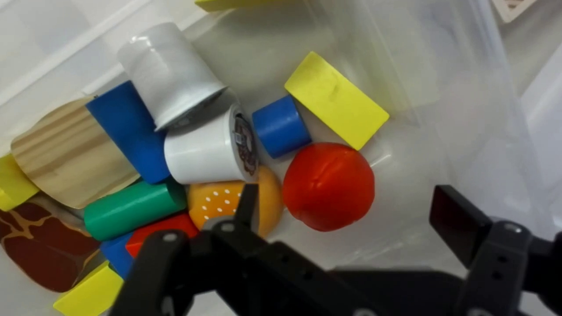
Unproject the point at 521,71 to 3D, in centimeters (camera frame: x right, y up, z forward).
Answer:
(16.4, 6.1, 22.2)

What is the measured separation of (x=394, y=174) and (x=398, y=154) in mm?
16

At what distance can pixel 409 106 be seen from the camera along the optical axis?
0.745ft

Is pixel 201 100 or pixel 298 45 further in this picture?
pixel 298 45

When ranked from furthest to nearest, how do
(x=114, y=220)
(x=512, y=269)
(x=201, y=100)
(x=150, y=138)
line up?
(x=114, y=220)
(x=150, y=138)
(x=201, y=100)
(x=512, y=269)

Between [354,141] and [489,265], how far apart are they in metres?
0.124

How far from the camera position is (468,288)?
7.7 cm

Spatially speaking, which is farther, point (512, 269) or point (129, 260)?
point (129, 260)

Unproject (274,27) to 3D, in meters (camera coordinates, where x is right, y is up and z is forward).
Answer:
(-0.006, 0.083, 0.203)

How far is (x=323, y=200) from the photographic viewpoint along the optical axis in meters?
0.197

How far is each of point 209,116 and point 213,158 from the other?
0.082ft

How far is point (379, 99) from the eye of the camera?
22.3 cm

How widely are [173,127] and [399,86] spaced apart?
15.2cm

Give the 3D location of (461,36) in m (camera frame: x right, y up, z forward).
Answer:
(0.117, 0.080, 0.211)

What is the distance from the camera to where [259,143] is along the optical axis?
0.737 ft

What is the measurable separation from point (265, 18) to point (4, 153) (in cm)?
19.8

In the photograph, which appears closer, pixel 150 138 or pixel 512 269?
pixel 512 269

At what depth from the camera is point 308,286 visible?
8.0 cm

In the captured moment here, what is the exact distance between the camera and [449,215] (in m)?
0.142

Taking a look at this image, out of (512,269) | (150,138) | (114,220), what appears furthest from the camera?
(114,220)

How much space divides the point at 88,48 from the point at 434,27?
0.220m

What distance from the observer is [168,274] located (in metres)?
0.091

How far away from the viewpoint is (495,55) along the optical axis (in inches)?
8.54
